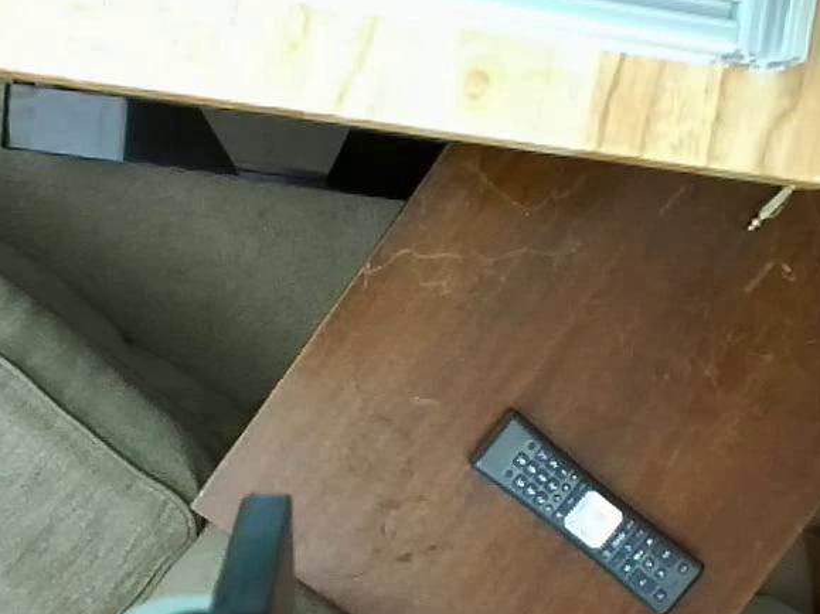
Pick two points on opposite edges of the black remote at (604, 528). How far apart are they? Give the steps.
True span ≈ 18.6 cm
Opposite edges: (491, 437), (685, 592)
Span in pixels = √((685 - 491)² + (592 - 437)²) = 248 px
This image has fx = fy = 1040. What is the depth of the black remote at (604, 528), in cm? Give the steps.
Distance from the camera = focal length · true span / span in pixels = 1040 · 18.6 / 248 = 78.0 cm
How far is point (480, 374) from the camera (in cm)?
74.9
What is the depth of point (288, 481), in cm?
75.3
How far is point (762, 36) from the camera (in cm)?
49.6
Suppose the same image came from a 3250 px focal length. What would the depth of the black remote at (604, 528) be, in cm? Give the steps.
Distance from the camera = focal length · true span / span in pixels = 3250 · 18.6 / 248 = 243.8 cm
